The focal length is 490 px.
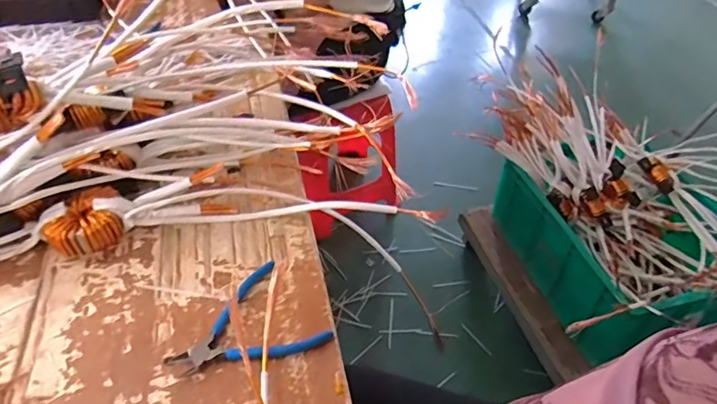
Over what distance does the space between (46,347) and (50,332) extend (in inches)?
0.70

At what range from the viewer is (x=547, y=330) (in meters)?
1.19

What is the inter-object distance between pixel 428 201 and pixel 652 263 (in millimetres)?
971

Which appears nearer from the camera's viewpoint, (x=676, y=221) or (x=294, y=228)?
(x=294, y=228)

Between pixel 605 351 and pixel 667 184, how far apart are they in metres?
0.45

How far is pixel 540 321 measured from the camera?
1.21 meters

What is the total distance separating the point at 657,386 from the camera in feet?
0.52

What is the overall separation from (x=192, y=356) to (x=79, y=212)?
0.782ft

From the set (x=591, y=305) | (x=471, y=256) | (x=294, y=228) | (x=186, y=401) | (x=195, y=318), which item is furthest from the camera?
(x=471, y=256)

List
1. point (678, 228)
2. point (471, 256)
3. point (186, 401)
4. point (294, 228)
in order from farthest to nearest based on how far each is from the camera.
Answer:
point (471, 256) → point (678, 228) → point (294, 228) → point (186, 401)

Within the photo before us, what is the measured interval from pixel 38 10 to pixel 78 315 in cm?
79.0

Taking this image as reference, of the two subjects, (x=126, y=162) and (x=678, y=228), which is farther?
(x=678, y=228)

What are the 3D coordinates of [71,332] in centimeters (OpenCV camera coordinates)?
(-29.6, 13.4, 50.9)

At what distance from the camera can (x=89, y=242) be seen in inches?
22.00

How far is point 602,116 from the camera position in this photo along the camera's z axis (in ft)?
4.21

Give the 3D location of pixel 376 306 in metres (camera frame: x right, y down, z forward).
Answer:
(0.051, 0.296, 1.406)

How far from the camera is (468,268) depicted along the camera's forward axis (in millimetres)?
1485

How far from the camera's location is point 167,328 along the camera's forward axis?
51.1 cm

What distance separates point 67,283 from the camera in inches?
21.76

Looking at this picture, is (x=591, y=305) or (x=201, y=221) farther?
(x=591, y=305)

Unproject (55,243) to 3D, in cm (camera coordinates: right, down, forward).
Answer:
(-33.8, 4.6, 55.2)

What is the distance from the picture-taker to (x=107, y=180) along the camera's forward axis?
590 millimetres

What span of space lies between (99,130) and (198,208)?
0.19m
